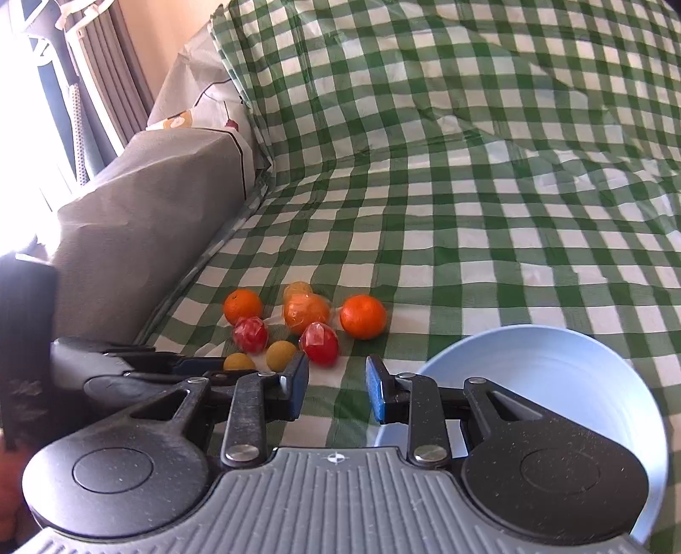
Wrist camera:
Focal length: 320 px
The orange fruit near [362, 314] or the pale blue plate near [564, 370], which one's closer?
The pale blue plate.

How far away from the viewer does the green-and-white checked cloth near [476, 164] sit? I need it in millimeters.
Around 405 mm.

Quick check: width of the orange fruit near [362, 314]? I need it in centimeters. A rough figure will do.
Around 4 cm.

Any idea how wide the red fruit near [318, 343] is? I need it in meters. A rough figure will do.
Around 0.03 m.

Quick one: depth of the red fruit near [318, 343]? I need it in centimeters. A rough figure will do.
Around 24 cm.

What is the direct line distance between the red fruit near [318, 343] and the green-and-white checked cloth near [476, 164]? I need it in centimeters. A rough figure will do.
Around 35 cm.

